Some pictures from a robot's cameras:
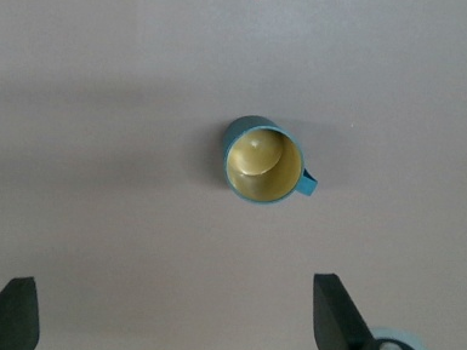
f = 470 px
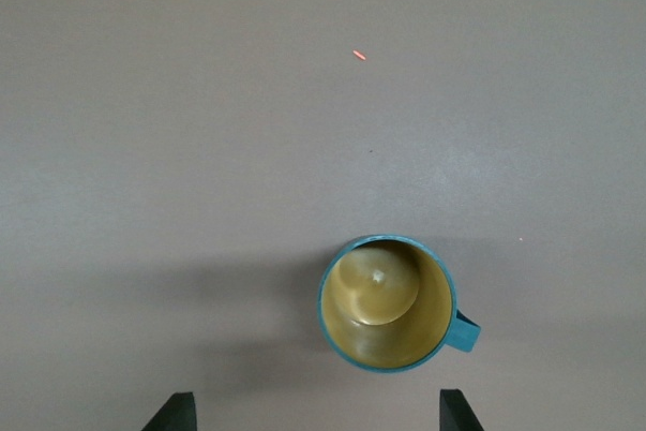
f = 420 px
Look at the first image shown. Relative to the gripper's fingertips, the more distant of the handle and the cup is the cup.
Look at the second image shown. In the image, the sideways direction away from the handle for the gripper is left.
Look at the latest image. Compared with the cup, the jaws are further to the left in the image.
